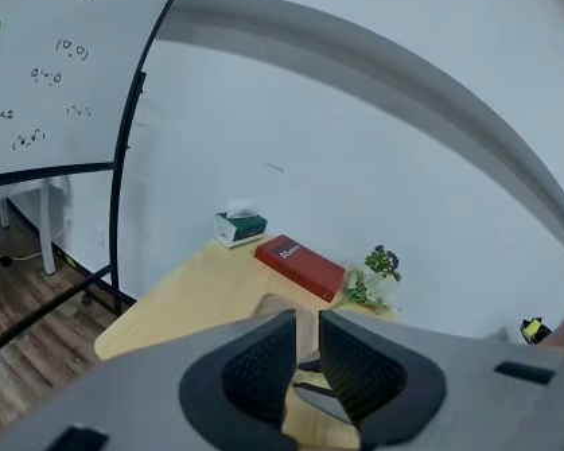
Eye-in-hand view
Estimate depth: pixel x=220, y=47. 57.1 cm
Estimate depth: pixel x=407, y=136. 59.8 cm
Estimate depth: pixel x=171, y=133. 68.4 cm
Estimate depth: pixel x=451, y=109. 53.6 cm
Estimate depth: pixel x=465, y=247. 69.1 cm
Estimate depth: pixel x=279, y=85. 59.8 cm
